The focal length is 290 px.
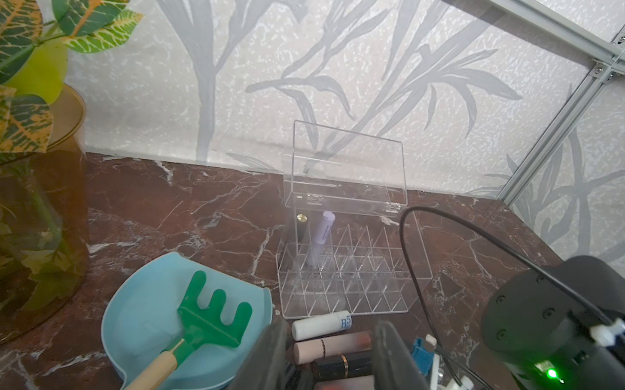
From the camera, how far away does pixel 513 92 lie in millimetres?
621

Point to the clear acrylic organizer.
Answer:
(364, 306)

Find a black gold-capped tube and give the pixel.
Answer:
(302,227)

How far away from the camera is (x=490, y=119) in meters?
0.66

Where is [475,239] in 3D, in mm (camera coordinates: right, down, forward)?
(338, 85, 588)

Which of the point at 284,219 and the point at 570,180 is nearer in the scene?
the point at 284,219

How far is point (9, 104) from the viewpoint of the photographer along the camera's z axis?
0.542ft

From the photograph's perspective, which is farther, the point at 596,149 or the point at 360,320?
the point at 596,149

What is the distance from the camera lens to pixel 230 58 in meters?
0.45

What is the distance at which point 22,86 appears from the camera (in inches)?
8.36

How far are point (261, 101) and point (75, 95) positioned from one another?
286 mm

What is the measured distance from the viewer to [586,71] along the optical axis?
62.9cm

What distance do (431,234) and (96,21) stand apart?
0.55m

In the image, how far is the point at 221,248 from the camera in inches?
15.29

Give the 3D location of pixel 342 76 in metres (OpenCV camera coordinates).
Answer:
(0.055, -0.203, 0.510)

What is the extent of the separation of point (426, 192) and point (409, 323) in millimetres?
359

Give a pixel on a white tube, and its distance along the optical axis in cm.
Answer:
[321, 326], 32.9 cm

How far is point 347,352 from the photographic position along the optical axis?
1.042ft

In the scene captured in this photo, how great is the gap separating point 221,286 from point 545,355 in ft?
0.99

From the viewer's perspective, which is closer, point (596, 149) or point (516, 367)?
point (516, 367)
